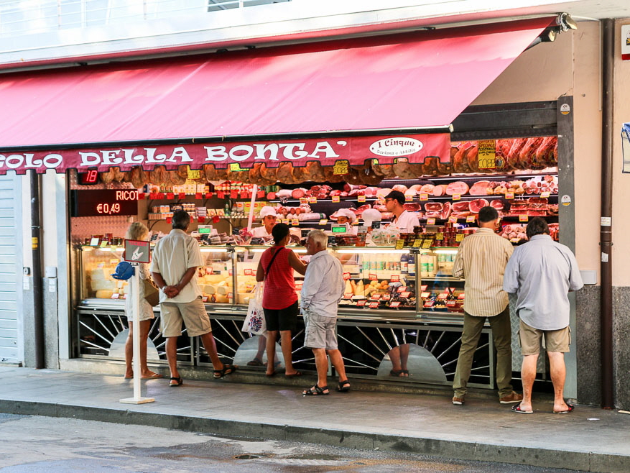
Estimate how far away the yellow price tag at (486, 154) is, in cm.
1076.6
